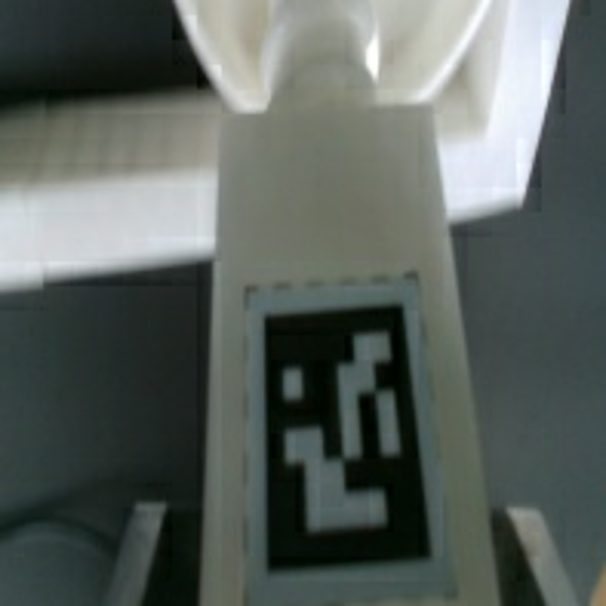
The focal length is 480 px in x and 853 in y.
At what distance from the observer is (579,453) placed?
29.3 centimetres

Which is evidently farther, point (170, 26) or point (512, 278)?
point (512, 278)

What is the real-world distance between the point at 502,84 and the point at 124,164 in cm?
12.4

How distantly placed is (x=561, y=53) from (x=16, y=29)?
19.7 cm

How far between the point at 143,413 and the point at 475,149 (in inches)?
6.41

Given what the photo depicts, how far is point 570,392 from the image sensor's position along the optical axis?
0.270 meters

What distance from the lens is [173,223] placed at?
160 mm

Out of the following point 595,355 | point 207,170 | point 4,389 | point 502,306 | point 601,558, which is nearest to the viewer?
point 207,170

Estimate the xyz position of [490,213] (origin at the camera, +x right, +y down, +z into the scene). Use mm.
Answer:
(83, -22, 215)

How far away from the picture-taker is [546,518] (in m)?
0.315

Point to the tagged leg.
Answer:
(336, 404)

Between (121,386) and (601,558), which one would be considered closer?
(121,386)

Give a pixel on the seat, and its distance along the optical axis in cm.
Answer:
(444, 81), 15.3 cm

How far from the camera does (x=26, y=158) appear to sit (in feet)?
0.528

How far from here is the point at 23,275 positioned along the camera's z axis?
161 mm

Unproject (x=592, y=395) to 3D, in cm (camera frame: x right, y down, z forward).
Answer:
(16.1, 2.9, 27.3)

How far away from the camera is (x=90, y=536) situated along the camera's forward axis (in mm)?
262

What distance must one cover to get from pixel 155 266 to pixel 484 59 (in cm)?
13.4

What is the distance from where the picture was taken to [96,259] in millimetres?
161
